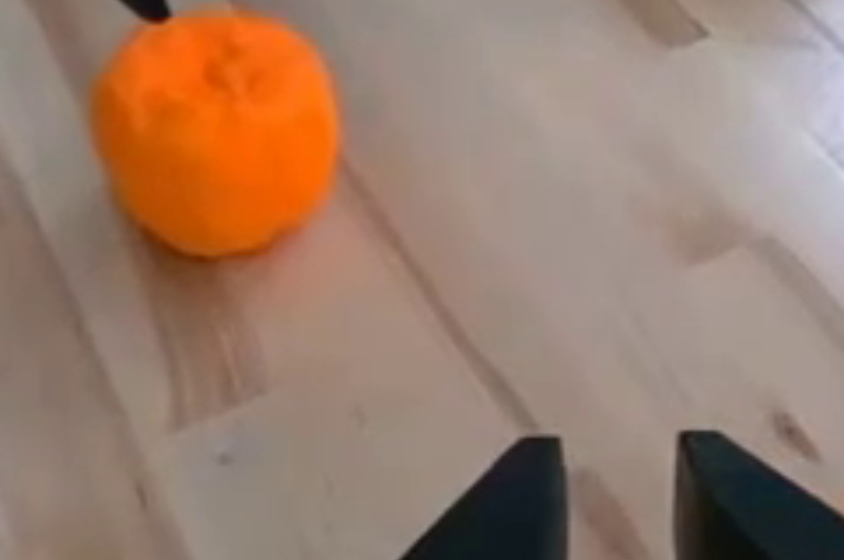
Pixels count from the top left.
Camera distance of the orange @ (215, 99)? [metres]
Along the camera's viewing axis, the orange @ (215, 99) is 0.332 m out.
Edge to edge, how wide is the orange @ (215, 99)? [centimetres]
A grasp on the orange @ (215, 99) requires a jaw opening of about 6.9 cm.
